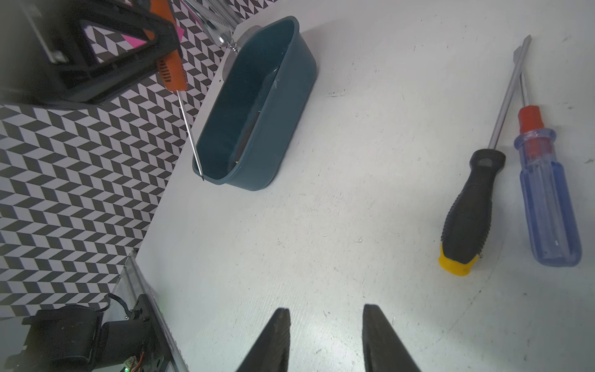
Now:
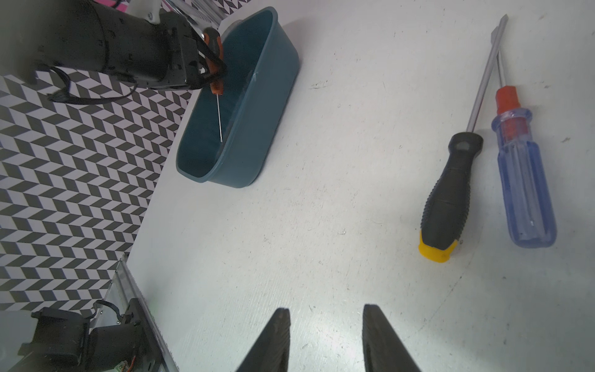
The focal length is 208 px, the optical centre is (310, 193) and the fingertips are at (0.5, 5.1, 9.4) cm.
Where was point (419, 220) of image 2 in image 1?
[440, 233]
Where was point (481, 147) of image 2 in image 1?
[503, 164]
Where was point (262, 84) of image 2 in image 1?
[282, 91]
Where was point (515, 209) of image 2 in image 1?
[539, 228]
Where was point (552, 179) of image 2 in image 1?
[575, 199]
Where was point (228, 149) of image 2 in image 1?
[248, 153]
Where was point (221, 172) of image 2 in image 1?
[239, 175]
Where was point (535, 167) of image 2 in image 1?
[559, 188]
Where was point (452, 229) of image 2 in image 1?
[473, 243]
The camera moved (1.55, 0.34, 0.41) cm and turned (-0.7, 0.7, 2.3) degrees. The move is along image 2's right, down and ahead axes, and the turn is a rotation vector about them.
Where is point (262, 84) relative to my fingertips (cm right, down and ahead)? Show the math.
Match in image 1: (282, 91)
Lens distortion: small
Without the rotation = (282, 91) rotated by (0.7, -0.7, -2.3) degrees = (275, 89)
Parallax in x = 275 - 262 = 13 px
Pixels from centre = 275 - 310 = -35 px
Depth = (focal length · move right - pixels from centre · move ahead) / parallax = (208 · 1.55 - (-35) · 0.41) / 13 = (322.4 - (-14.35)) / 13 = 336.75 / 13 = 25.9 cm
Right of the camera ≈ -5.9 cm
Down from the camera ≈ -12.7 cm
Offset = (right, down, depth) - fingertips = (-5.9, -12.7, 25.9) - (0.5, 5.1, 9.4) = (-6.4, -17.8, 16.5) cm
Between the fingers? no
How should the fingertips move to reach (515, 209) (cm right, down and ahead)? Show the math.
Match in image 1: (539, 228)
Lens distortion: small
Without the rotation = (539, 228) rotated by (0.7, -0.7, -2.3) degrees = (534, 216)
Parallax in x = 534 - 515 = 19 px
Pixels from centre = 534 - 310 = 224 px
Depth = (focal length · move right - pixels from centre · move ahead) / parallax = (208 · 1.55 - 224 · 0.41) / 19 = (322.4 - 91.84) / 19 = 230.56 / 19 = 12.1 cm
Right of the camera = (x - centre x) · depth / focal length = (515 - 310) · 12.1 / 208 = 11.9 cm
Down from the camera = (y - centre y) · depth / focal length = (209 - 193) · 12.1 / 208 = 0.9 cm
Offset = (right, down, depth) - fingertips = (11.9, 0.9, 12.1) - (0.5, 5.1, 9.4) = (11.4, -4.2, 2.7) cm
Between the fingers? no
